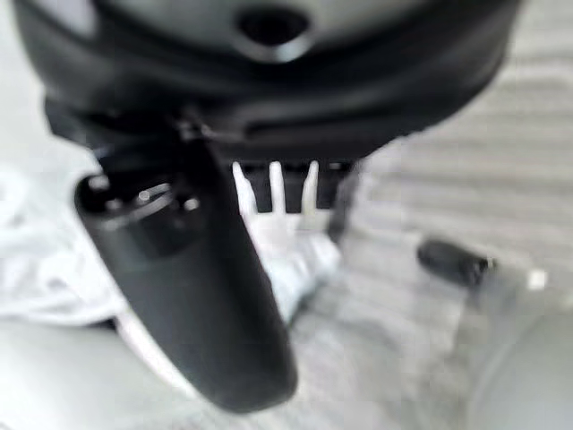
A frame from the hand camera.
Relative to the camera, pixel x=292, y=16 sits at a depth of 4.2 cm.
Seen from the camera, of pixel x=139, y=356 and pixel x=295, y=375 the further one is pixel x=139, y=356.
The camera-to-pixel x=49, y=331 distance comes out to 37.5 cm.
